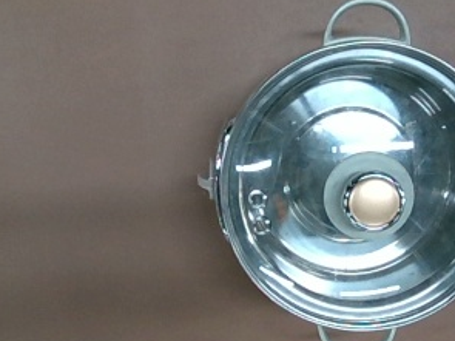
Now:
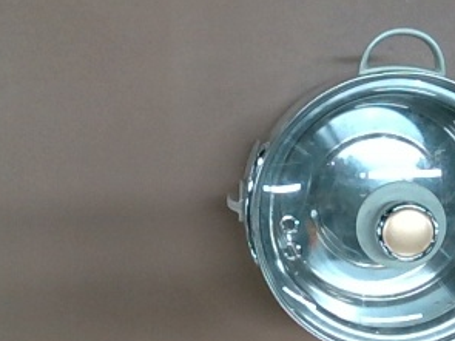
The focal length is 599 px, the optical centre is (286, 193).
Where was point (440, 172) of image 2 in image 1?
[412, 143]
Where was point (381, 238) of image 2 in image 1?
[348, 209]
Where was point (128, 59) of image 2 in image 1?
[95, 41]
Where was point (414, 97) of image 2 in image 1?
[376, 67]
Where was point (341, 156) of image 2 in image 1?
[312, 131]
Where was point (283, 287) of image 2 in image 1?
[254, 263]
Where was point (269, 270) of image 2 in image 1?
[239, 245]
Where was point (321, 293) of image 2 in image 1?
[293, 268]
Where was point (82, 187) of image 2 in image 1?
[54, 172]
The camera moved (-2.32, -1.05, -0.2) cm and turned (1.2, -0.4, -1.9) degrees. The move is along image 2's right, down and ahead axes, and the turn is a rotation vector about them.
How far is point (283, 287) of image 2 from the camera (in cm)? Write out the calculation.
Match in image 1: (254, 263)
Lens distortion: small
With the camera's turn undone = (254, 263) rotated by (-1.2, 0.4, 1.9) degrees = (256, 275)
Shift in x = 256 - 283 = -27 px
Pixels from centre = 256 - 286 = -30 px
Depth = (focal length × move right - pixels from centre × move ahead) / shift = (599 × (-2.32) - (-30) × (-0.2)) / (-27) = (-1389.68 - 6) / (-27) = -1395.68 / (-27) = 51.7 cm
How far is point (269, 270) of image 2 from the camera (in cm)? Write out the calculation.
Match in image 1: (239, 245)
Lens distortion: small
With the camera's turn undone = (239, 245) rotated by (-1.2, 0.4, 1.9) degrees = (241, 256)
Shift in x = 241 - 269 = -28 px
Pixels from centre = 241 - 286 = -45 px
Depth = (focal length × move right - pixels from centre × move ahead) / shift = (599 × (-2.32) - (-45) × (-0.2)) / (-28) = (-1389.68 - 9) / (-28) = -1398.68 / (-28) = 50.0 cm
